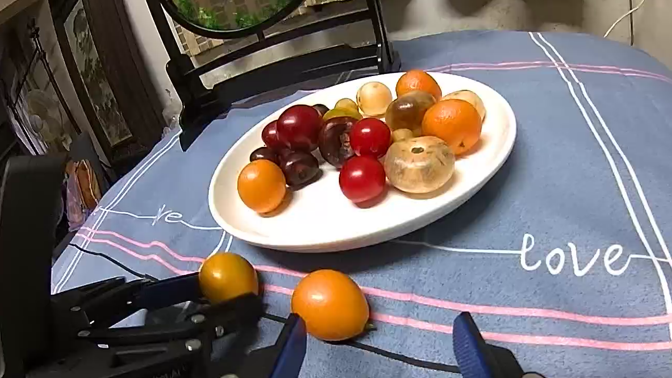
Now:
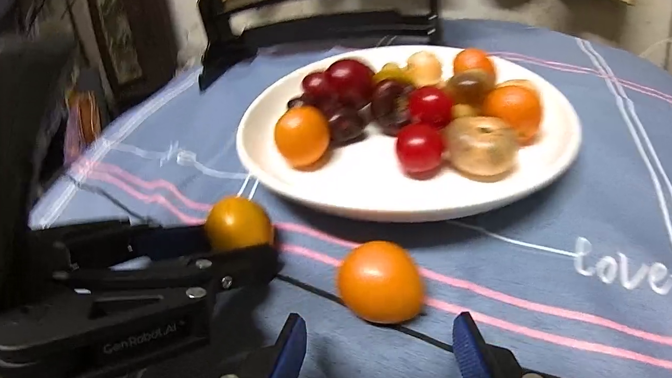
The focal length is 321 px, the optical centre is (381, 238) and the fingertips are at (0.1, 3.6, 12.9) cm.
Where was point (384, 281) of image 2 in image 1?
[328, 303]
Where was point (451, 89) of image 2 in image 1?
[390, 116]
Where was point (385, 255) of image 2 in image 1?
[327, 281]
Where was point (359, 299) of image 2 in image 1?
[311, 322]
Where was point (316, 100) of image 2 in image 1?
[276, 149]
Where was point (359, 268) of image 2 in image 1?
[307, 295]
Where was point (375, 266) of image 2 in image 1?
[320, 292]
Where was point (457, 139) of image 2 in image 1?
[393, 164]
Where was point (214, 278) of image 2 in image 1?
[208, 328]
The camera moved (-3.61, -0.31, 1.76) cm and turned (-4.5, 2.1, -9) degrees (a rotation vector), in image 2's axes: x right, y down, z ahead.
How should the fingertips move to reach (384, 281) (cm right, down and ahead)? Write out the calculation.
Match in image 1: (328, 303)
Lens distortion: small
Without the rotation = (328, 303) rotated by (4.5, -2.1, 9) degrees = (309, 268)
Disparity in x = 309 - 384 = -75 px
Pixels from centre = 309 - 381 = -72 px
Depth = (focal length × move right - pixels from centre × move ahead) / disparity = (321 × (-3.61) - (-72) × 1.76) / (-75) = (-1158.81 - (-126.72)) / (-75) = -1032.09 / (-75) = 13.8 cm
Right of the camera = (x - centre x) × depth / focal length = (384 - 381) × 13.8 / 321 = 0.1 cm
Down from the camera = (y - centre y) × depth / focal length = (281 - 238) × 13.8 / 321 = 1.8 cm
Offset = (right, down, depth) - fingertips = (0.1, 1.8, 13.8) - (0.1, 3.6, 12.9) = (0.0, -1.8, 0.9) cm
Would closing now pinch that exact spot? maybe
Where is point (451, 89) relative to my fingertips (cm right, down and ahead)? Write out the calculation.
Match in image 1: (390, 116)
Lens distortion: too large to triangulate
Depth by eye ≈ 21.6 cm
Right of the camera ≈ 5.2 cm
Down from the camera ≈ -11.1 cm
Offset = (right, down, depth) - fingertips = (5.2, -11.1, 21.6) - (0.1, 3.6, 12.9) = (5.1, -14.7, 8.7) cm
Would closing now pinch that exact spot? no
